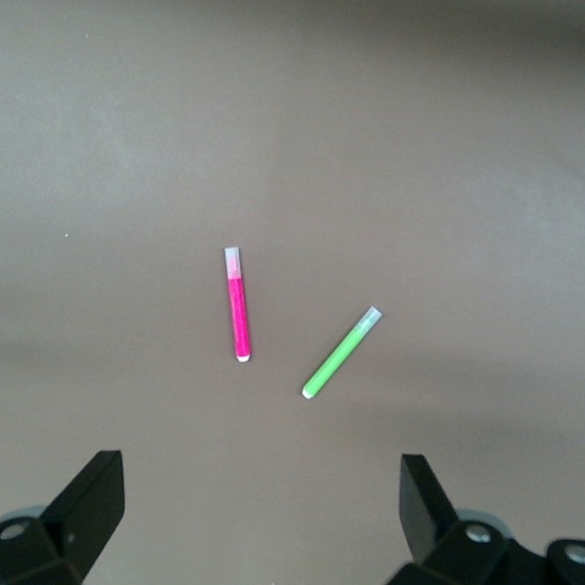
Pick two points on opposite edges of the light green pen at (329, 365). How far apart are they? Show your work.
Real size ~ 13.1 cm
Opposite edges: (304, 396), (377, 310)
Size in pixels = sqrt((377 - 304)**2 + (396 - 310)**2) = 113 px
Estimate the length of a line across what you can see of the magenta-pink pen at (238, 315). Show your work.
Real size ~ 13.2 cm
Opposite edges: (231, 247), (244, 361)
Size in pixels = sqrt((244 - 231)**2 + (361 - 247)**2) = 115 px
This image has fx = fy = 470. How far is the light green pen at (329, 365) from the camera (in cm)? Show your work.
Depth = focal length * real size / size in pixels = 470 * 13.1 / 113 = 54.5 cm
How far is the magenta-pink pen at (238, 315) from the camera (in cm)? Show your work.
Depth = focal length * real size / size in pixels = 470 * 13.2 / 115 = 53.9 cm
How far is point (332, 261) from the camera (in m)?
0.546
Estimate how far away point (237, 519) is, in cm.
58.7
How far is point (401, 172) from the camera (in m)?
0.534
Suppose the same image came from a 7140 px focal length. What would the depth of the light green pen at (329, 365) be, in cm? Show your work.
Depth = focal length * real size / size in pixels = 7140 * 13.1 / 113 = 827.7 cm
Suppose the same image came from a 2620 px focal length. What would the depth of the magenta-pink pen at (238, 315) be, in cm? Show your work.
Depth = focal length * real size / size in pixels = 2620 * 13.2 / 115 = 300.7 cm
